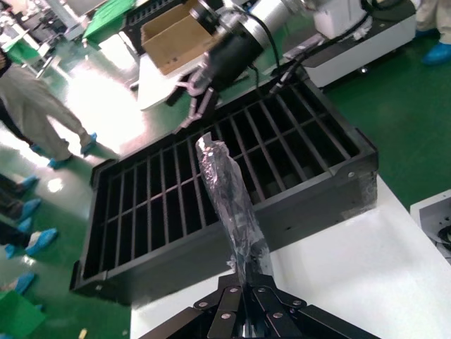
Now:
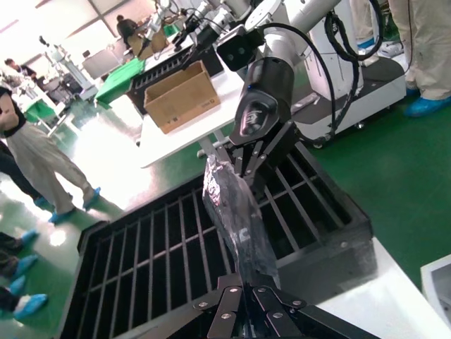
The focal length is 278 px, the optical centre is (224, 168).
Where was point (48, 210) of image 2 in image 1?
[45, 156]
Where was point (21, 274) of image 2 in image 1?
[27, 216]
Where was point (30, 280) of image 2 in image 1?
[36, 221]
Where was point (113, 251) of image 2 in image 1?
[125, 186]
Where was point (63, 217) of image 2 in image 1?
[60, 163]
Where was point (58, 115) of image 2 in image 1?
[43, 57]
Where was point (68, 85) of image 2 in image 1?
[50, 22]
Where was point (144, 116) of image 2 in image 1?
[141, 57]
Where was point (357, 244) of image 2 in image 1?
[363, 175]
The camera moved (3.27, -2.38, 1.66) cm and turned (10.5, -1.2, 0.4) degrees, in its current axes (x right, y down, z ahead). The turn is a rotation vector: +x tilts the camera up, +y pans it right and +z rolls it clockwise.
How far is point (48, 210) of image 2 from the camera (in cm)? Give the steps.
Match in image 1: (45, 156)
Lens distortion: small
With the camera's turn undone = (45, 156) rotated by (-10.5, 1.2, -0.4) degrees = (52, 208)
Parallax in x = 52 - 48 = 4 px, too small to triangulate
Depth by eye ≈ 302.5 cm
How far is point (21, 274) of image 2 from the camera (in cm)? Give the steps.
Match in image 1: (27, 216)
Lens distortion: small
With the camera's turn undone = (27, 216) rotated by (-10.5, 1.2, -0.4) degrees = (27, 271)
Parallax in x = 27 - 21 = 6 px, too small to triangulate
Depth by eye ≈ 231.5 cm
